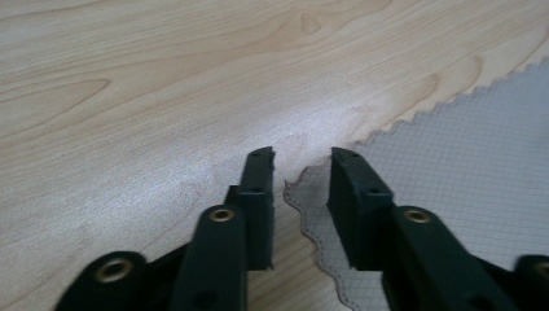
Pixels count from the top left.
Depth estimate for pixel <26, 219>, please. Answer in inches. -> About 4.0 inches.
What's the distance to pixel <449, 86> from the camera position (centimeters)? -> About 14.9 centimeters.
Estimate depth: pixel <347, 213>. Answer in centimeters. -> About 8.1 centimeters.
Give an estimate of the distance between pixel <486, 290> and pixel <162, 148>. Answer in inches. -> About 4.4 inches.
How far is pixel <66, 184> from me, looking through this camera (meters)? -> About 0.108 meters.
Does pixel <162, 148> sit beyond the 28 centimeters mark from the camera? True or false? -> False.
